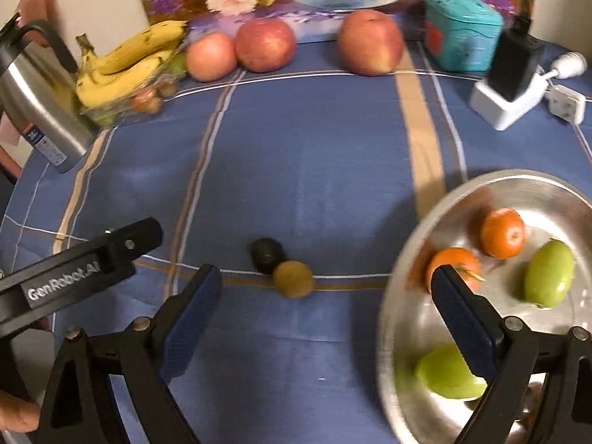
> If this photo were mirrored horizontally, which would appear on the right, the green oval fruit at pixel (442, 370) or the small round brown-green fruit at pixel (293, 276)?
the small round brown-green fruit
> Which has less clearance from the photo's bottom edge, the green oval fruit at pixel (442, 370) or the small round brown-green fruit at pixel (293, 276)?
the green oval fruit
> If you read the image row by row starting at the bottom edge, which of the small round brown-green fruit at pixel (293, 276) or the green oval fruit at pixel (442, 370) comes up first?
the green oval fruit
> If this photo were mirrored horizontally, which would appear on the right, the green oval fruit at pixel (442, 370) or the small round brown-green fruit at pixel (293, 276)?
the small round brown-green fruit
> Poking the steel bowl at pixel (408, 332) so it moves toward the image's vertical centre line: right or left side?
right
